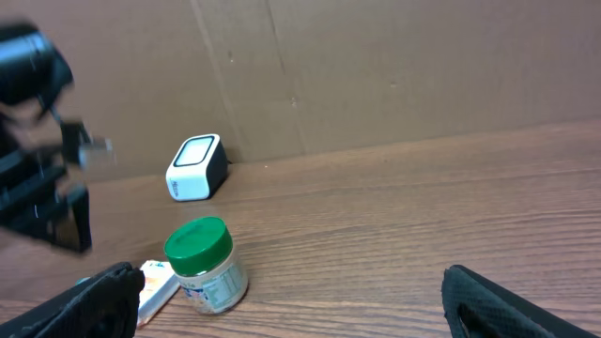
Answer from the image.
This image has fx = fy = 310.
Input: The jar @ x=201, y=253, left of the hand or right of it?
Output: Easy: left.
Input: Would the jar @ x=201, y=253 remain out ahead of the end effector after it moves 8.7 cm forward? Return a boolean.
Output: true
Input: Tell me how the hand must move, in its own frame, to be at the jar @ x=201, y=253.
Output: It's 9.3 cm left, 12.4 cm down and 15.8 cm forward.
